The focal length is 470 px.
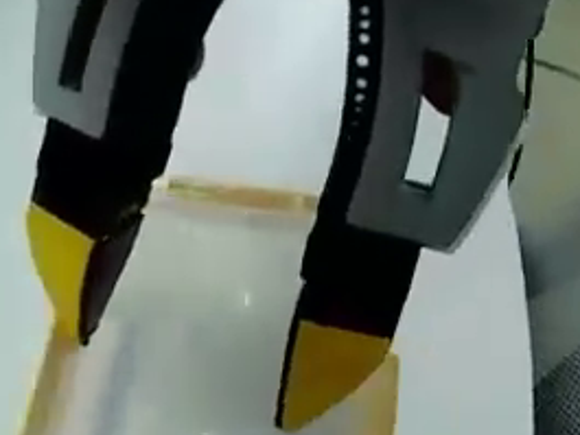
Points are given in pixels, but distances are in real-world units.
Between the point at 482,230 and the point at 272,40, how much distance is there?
0.732 ft

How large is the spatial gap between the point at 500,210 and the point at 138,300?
23.4cm

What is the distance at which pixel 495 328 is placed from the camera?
0.243 m

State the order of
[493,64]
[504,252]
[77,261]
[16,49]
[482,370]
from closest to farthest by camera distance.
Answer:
[493,64]
[77,261]
[482,370]
[504,252]
[16,49]

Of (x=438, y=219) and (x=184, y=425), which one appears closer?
(x=438, y=219)

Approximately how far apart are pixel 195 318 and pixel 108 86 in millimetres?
163

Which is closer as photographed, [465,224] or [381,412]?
[465,224]

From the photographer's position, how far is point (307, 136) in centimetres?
30.7

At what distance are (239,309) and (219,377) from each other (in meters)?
0.037

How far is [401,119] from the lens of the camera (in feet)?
0.263

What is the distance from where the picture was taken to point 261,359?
22.1cm

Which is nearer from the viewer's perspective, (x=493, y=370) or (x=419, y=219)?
(x=419, y=219)

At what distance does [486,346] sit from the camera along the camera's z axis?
23.7cm

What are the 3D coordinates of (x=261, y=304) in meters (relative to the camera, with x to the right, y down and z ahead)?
(-0.015, 0.045, 0.237)

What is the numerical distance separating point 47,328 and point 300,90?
23.4 cm

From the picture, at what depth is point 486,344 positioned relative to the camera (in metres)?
0.238

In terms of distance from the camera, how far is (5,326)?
0.213 m

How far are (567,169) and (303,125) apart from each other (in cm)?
164.5

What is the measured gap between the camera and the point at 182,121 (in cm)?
30.5

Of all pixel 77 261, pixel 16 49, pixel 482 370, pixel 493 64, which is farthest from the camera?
pixel 16 49

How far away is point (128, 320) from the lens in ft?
0.737

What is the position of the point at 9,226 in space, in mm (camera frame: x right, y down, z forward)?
(-170, 3, 247)

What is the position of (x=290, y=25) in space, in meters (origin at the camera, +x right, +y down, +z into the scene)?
(0.001, -0.168, 0.383)
